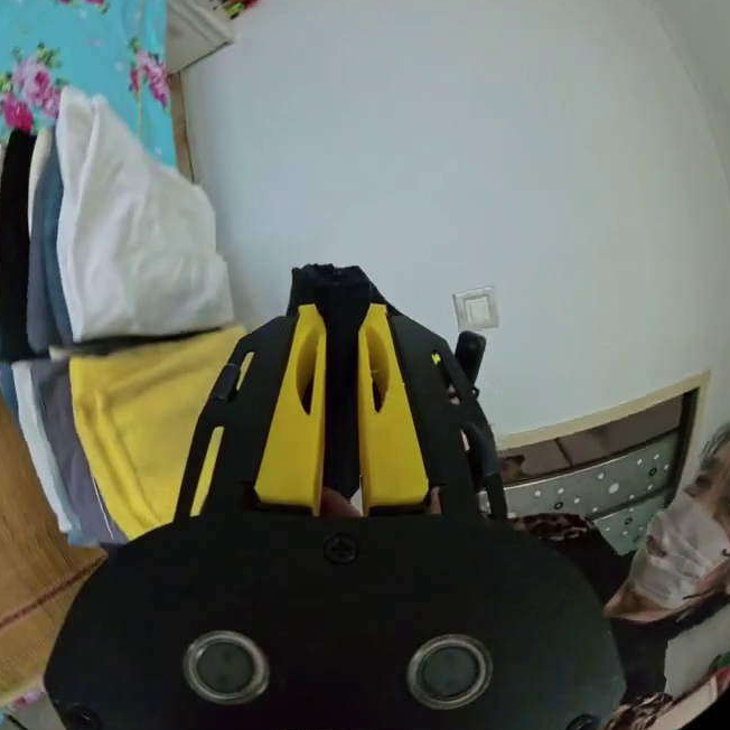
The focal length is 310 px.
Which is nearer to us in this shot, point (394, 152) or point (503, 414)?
point (394, 152)

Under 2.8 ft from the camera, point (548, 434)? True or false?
False.

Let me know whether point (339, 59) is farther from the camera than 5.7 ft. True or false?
False.

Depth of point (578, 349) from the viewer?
That's 4.1 ft.

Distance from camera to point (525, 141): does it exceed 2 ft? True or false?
True.

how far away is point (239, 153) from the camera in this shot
I'd estimate 4.1 ft.

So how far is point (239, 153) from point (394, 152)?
Looks like 2.6 ft.

